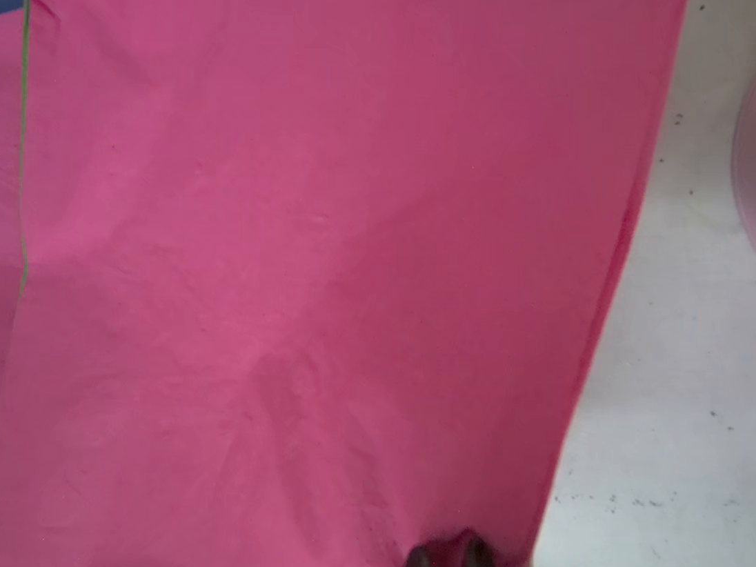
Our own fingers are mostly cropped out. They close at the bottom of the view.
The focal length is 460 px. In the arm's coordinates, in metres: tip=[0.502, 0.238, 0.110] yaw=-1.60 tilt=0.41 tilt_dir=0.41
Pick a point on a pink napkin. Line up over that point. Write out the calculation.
Pink napkin: pixel (332, 190)
Where the gripper would land: (449, 564)
Error right in the image ~ -0.043 m
Error up in the image ~ 0.077 m
Image right, in the arm's axes = (cos(yaw), sin(yaw)) = (cos(-1.60), sin(-1.60)) = (-0.029, -1.000)
Image up, in the arm's axes = (-sin(yaw), cos(yaw)) = (1.000, -0.029)
Move = error right * image right + error up * image up = -0.043 * (-0.029, -1.000) + 0.077 * (1.000, -0.029) = (0.078, 0.041) m
New position = tip + move = (0.502, 0.238) + (0.078, 0.041) = (0.580, 0.279) m
Length of the move = sqrt(0.078**2 + 0.041**2) = 0.088 m
Lined up before moving (within 0.02 m)? 0.088 >= 0.02, so no
